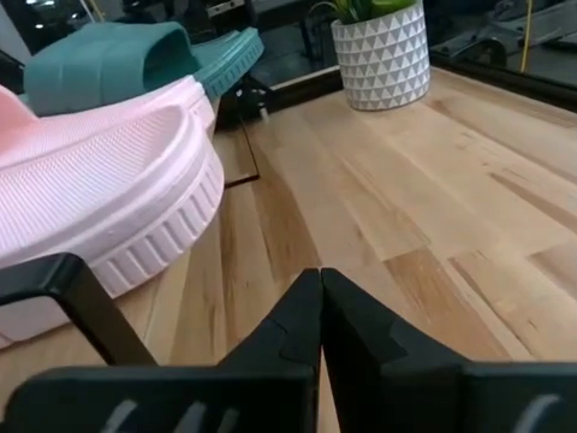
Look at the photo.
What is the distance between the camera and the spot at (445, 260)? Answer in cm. 30.3 cm
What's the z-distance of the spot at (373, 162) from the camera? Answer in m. 0.465 m
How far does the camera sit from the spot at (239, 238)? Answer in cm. 40.3 cm
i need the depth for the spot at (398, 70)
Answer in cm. 56.5 cm
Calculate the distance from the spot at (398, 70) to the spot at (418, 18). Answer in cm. 7.5 cm
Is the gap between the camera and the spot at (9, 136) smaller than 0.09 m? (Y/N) N
